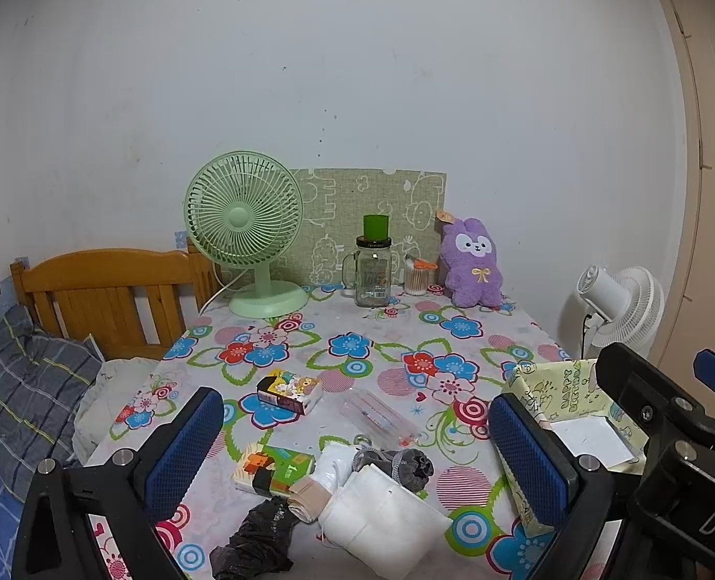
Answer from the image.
Question: checking depth order, pixel (341, 435) or pixel (363, 318) nearer the camera?
[a] pixel (341, 435)
[b] pixel (363, 318)
Answer: a

Question: So how far away from us is pixel (375, 103) in this picture?
[a] 64.5 cm
[b] 132.8 cm
[c] 31.3 cm
[d] 15.2 cm
Answer: a

Question: which one closer to camera, pixel (292, 397) or pixel (363, 191)?
[a] pixel (363, 191)
[b] pixel (292, 397)
Answer: b

Question: I'd like to know the distance between pixel (292, 397) and pixel (489, 158).
[a] 49.8 cm
[b] 69.9 cm
Answer: b

Question: Out of pixel (272, 399) and pixel (489, 158), which one is the farther away?
[a] pixel (489, 158)
[b] pixel (272, 399)
Answer: a

Question: Checking: how far is pixel (363, 318) from pixel (375, 103)?
[a] 97.8 cm
[b] 48.9 cm
Answer: b

